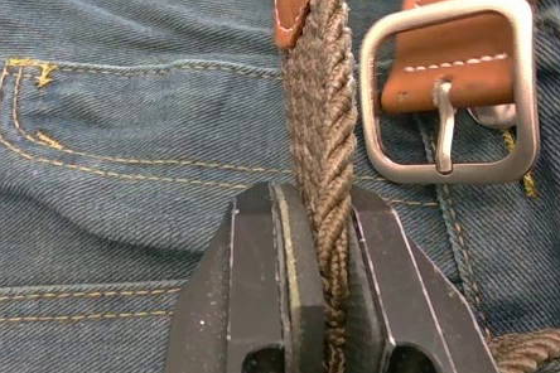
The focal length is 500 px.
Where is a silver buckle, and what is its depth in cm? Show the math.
Position in the image: (501, 0)
Edges: (443, 2), (453, 183)
Apparent size = sqrt((453 - 443)^2 + (183 - 2)^2) = 181 px
Actual size ≈ 3.9 cm
Depth = focal length * actual size / apparent size = 500 * 3.9 / 181 = 10.8 cm
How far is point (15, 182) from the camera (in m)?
0.119
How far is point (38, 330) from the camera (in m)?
0.108
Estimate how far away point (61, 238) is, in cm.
11.5
